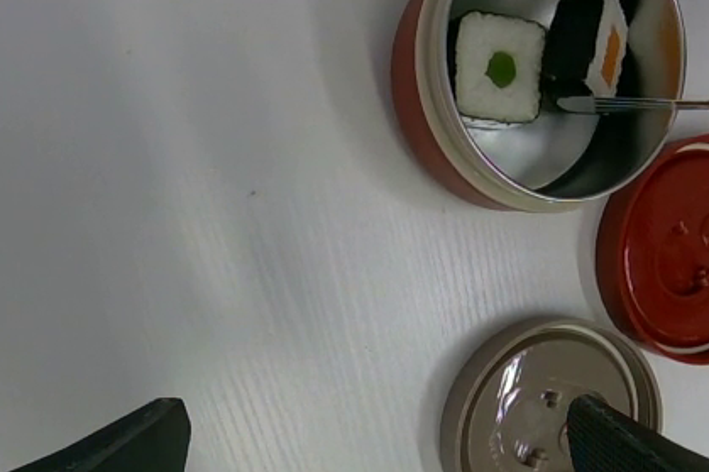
> Answer right or left: which side of the red lid near (x=699, y=239) is the gripper on in the image?
left
> Someone wants to drag the red lid near (x=699, y=239) to the brown lid near (x=503, y=422). Do they drag it right or left in the picture?
left
> I need the image direction: is the brown lid near (x=503, y=422) up or down from the red lid near (x=699, y=239) in this shot?
down
